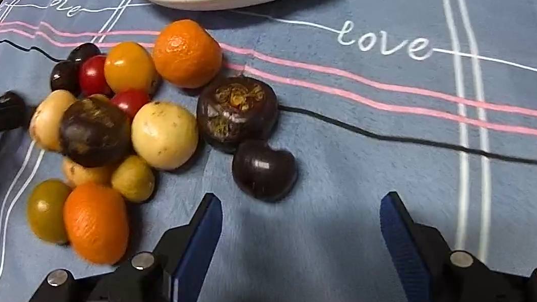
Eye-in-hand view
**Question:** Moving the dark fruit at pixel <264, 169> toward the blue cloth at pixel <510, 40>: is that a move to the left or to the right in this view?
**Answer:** Right.

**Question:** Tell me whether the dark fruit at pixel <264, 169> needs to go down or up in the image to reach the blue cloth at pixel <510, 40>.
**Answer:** Up.

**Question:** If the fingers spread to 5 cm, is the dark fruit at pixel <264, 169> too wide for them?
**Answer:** Nope.

